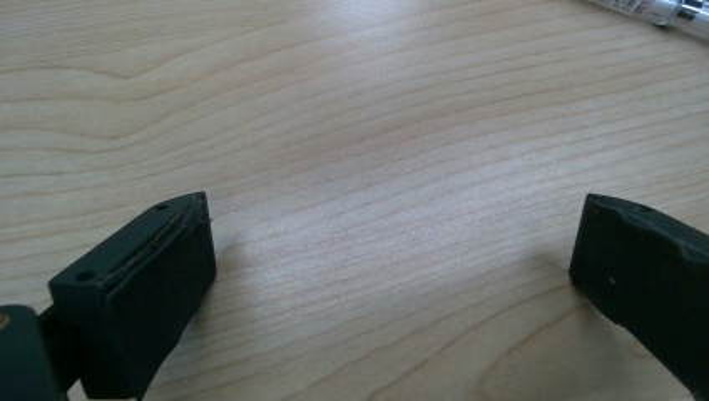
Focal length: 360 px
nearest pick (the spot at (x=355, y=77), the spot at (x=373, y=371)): The spot at (x=373, y=371)
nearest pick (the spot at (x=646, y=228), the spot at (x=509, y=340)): The spot at (x=646, y=228)
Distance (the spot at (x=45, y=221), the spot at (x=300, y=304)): 7.6 centimetres
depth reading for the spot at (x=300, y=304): 9.0 centimetres
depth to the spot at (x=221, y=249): 9.6 centimetres
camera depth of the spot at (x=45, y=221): 10.0 centimetres
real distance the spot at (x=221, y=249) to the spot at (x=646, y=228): 9.2 centimetres
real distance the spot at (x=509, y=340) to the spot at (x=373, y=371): 3.3 centimetres
